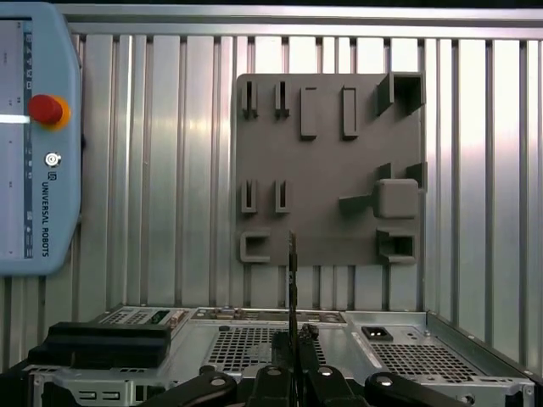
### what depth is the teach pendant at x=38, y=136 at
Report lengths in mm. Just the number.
352

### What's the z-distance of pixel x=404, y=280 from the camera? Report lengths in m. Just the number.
0.381

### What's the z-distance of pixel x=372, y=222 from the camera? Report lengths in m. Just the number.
0.378

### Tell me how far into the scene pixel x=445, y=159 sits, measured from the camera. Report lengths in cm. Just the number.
38.3

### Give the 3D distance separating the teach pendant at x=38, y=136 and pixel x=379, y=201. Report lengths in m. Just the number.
0.350

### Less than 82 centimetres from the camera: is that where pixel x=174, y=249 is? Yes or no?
Yes.

